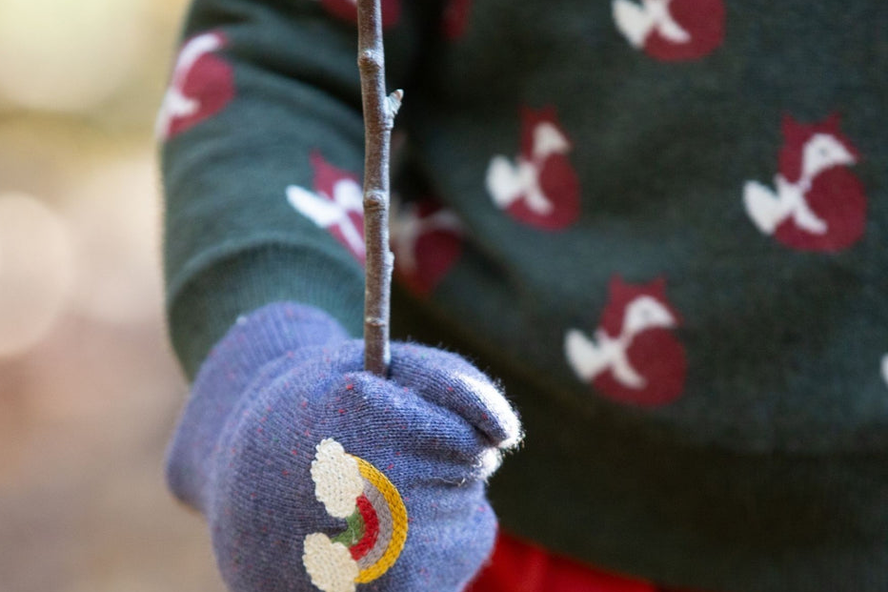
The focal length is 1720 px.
The camera sees the sweater cuff at x=254, y=291 at a depth of 0.55 meters.
In camera coordinates, the rainbow embroidery has a depth of 0.45 meters.
The distance between the camera and the ribbed cuff of mitten at x=232, y=382 comes out to 0.52 meters.
Pixel x=301, y=131 lies at roughly 0.59 meters from the camera.
The sweater cuff at x=254, y=291 lies at a distance from the rainbow embroidery at x=360, y=520 of about 0.12 meters.
The blue knitted mitten at x=339, y=481 appears at a camera distance of 0.45 meters.
